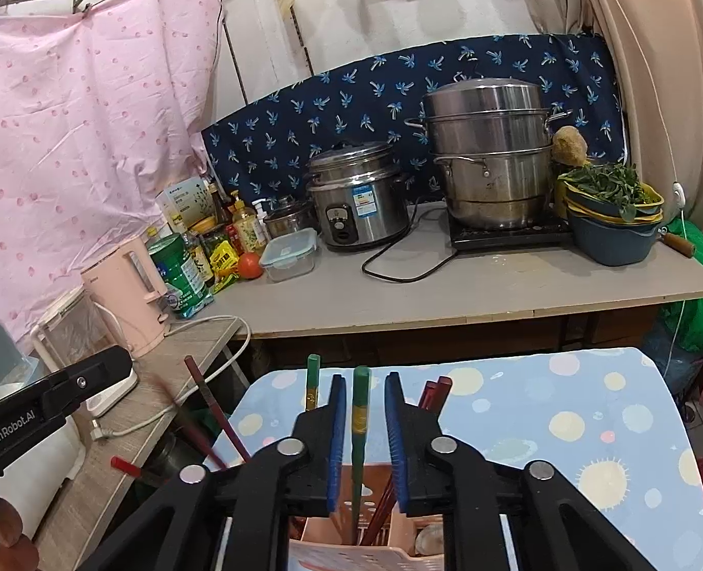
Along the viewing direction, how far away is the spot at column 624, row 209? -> 38.6 centimeters
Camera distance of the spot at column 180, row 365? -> 53.1 centimeters
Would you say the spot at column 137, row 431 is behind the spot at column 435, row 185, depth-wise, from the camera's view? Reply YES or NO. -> NO
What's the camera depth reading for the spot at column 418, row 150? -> 93.7 centimeters
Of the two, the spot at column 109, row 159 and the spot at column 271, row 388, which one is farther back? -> the spot at column 109, row 159
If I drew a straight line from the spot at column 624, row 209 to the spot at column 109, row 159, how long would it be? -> 124.1 centimeters
